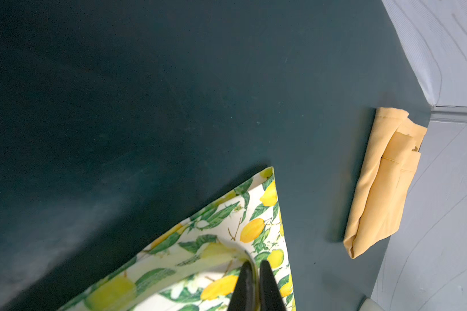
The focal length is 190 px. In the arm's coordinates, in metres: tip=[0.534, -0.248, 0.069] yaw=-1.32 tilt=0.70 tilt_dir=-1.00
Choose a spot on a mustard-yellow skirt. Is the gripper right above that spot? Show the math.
Mustard-yellow skirt: pixel (379, 190)
Going straight down, the gripper lands at: (210, 232)
Gap right in the picture ≈ 0.253 m
Gap up in the picture ≈ -0.029 m (measured parallel to the ground, though from here the point appears above the landing spot)
Picture right, in the arm's axes = (cos(yaw), sin(yaw)) = (cos(-1.32), sin(-1.32)) = (0.248, -0.969)
Picture up, in the arm's axes = (-sin(yaw), cos(yaw)) = (0.969, 0.248)
Move = gap right * picture right + gap up * picture up = 0.253 * (0.248, -0.969) + (-0.029) * (0.969, 0.248) = (0.035, -0.252) m
New position = tip + move = (0.534, -0.248) + (0.035, -0.252) = (0.569, -0.500) m
Distance to move = sqrt(0.035^2 + (-0.252)^2) = 0.254 m
Lined up (within 0.02 m)? 0.254 >= 0.02, so no
